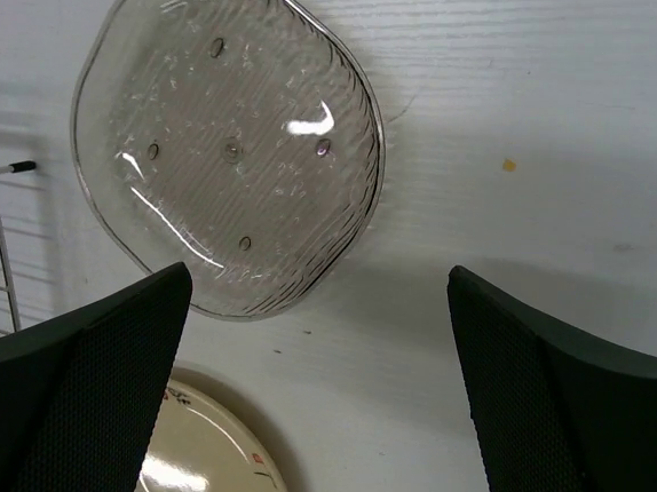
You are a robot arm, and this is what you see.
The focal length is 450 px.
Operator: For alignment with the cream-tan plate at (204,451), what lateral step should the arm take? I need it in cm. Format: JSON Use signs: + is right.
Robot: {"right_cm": -7.4}
